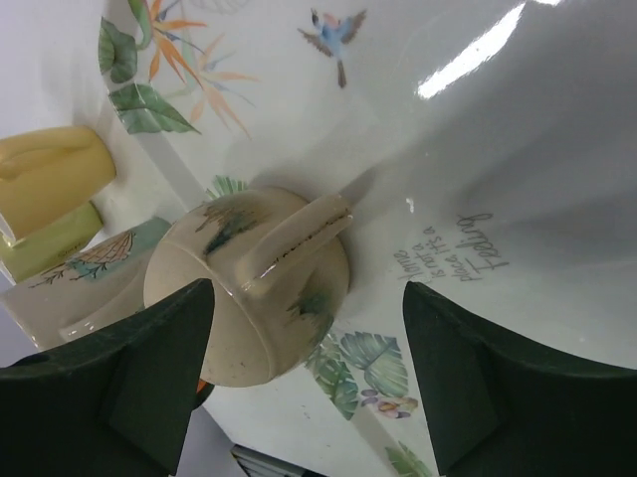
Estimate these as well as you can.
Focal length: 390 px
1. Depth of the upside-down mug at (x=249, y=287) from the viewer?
16.6 centimetres
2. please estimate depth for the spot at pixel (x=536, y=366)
6.5 centimetres
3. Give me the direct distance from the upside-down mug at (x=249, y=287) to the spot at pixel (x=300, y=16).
11.5 centimetres
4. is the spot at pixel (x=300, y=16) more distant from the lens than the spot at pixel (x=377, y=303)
nope
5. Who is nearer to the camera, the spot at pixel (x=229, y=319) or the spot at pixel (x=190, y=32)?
the spot at pixel (x=229, y=319)
